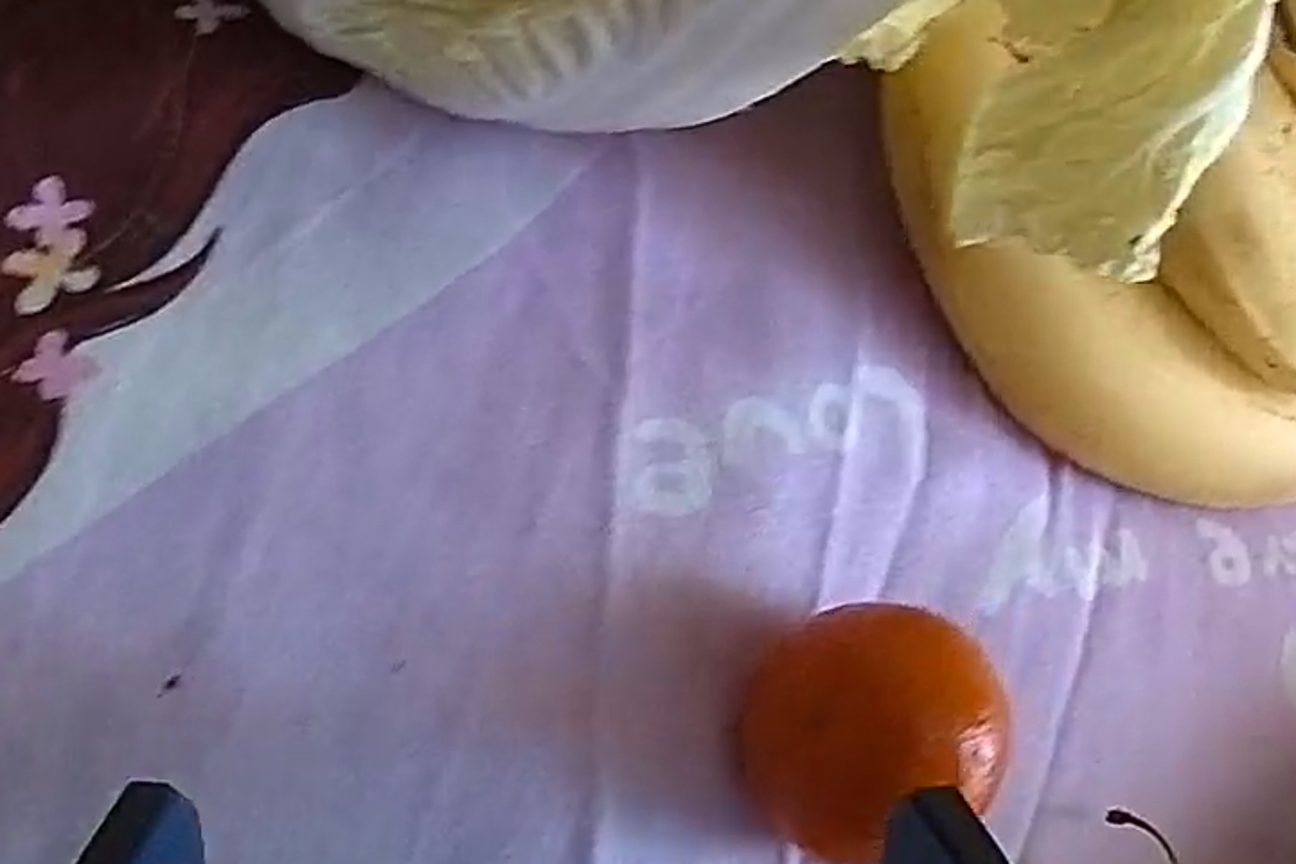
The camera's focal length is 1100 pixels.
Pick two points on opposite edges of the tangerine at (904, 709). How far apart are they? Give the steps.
Physical span ~ 3.8 cm
Endpoints: (745, 797), (991, 662)
Apparent span = sqrt((991 - 745)**2 + (797 - 662)**2) = 281 px
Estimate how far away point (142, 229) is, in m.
0.147
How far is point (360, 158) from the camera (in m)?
0.159
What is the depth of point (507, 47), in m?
0.125
